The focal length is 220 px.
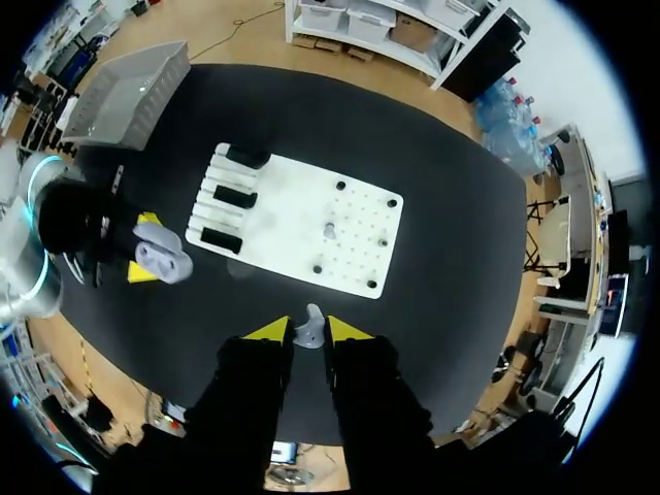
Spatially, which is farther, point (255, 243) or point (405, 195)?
point (405, 195)

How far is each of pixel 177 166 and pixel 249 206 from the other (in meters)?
0.168

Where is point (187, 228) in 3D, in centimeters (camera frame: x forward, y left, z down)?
(29.0, 19.7, -1.9)

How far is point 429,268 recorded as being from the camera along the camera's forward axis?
314mm

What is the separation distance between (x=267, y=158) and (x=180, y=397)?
44.8 centimetres

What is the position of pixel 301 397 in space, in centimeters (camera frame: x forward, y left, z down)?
(29.0, 2.5, 25.7)

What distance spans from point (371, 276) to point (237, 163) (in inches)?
10.03

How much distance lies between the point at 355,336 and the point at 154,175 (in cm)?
38.9

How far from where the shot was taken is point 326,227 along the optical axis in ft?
0.897

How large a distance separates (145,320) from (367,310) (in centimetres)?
37.7

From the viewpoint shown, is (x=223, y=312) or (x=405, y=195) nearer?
(x=223, y=312)

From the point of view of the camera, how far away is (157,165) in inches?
11.34

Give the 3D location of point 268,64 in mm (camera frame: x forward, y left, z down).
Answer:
(1078, 322, -1178)

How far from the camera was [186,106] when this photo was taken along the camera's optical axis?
29.5cm

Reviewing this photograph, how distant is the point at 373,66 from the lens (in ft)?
3.741

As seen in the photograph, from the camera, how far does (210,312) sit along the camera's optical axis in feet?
0.946

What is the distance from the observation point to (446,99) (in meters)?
1.178

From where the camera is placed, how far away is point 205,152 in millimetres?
296

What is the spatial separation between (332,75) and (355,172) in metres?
1.251

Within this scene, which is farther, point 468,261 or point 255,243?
point 468,261

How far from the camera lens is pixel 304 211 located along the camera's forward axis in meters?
0.298
